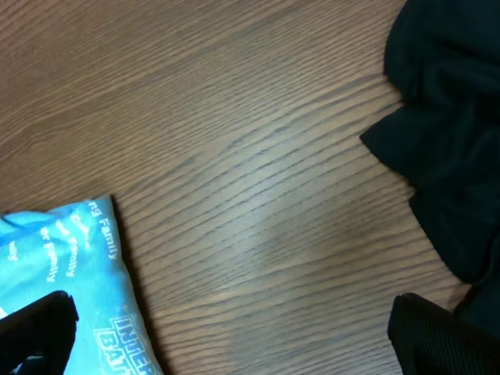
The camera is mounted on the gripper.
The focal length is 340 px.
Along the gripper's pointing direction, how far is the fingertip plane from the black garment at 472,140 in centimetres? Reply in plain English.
The black garment at 472,140: 16.5 cm.

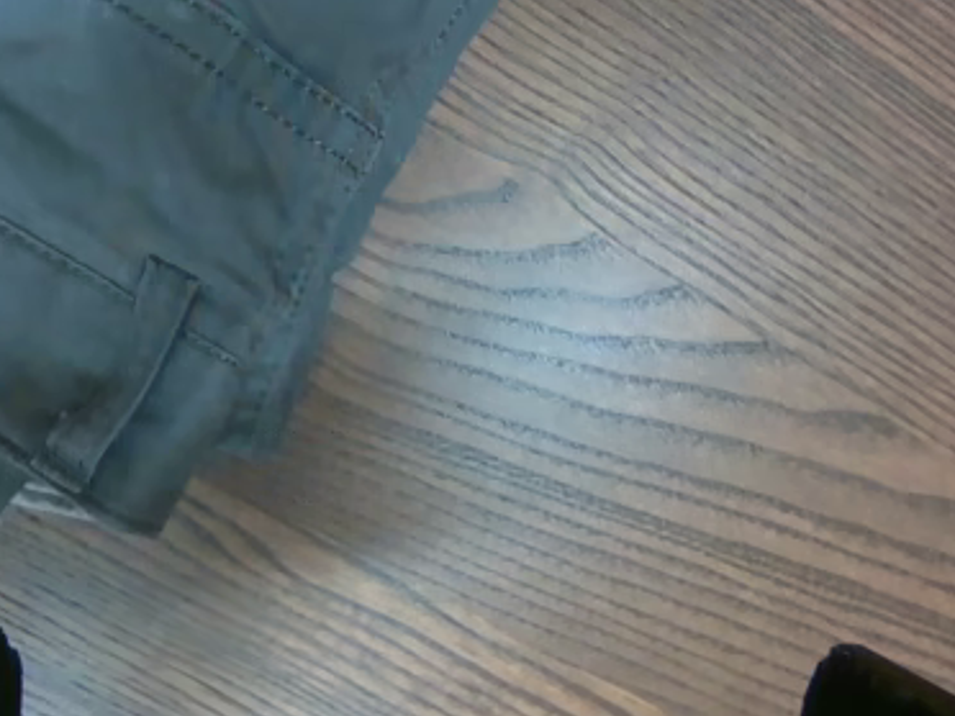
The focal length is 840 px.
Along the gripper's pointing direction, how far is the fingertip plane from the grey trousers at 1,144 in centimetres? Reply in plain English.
The grey trousers at 1,144: 8.7 cm.

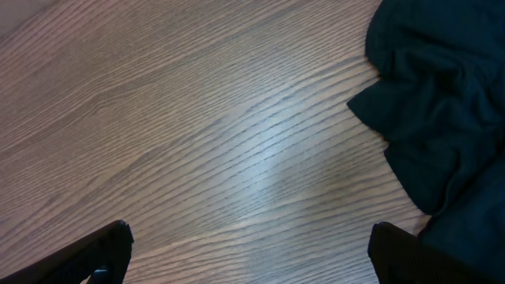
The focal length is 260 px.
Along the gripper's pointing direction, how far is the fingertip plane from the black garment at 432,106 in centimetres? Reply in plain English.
The black garment at 432,106: 16.6 cm.

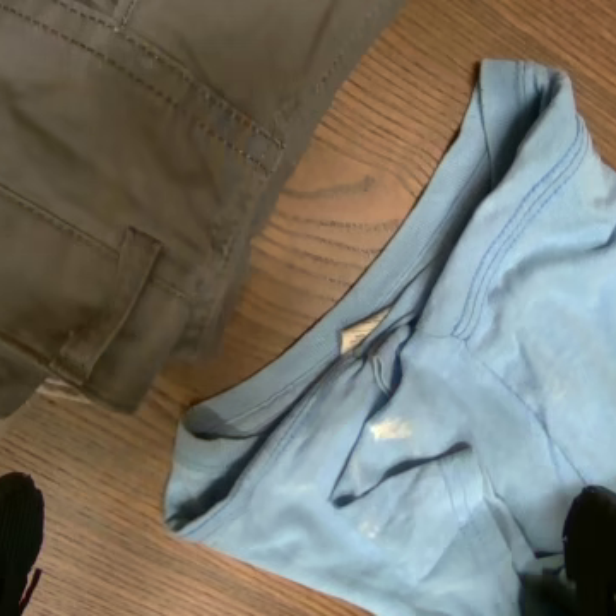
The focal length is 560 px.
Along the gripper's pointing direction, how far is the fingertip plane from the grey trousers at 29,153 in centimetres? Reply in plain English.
The grey trousers at 29,153: 8.7 cm.

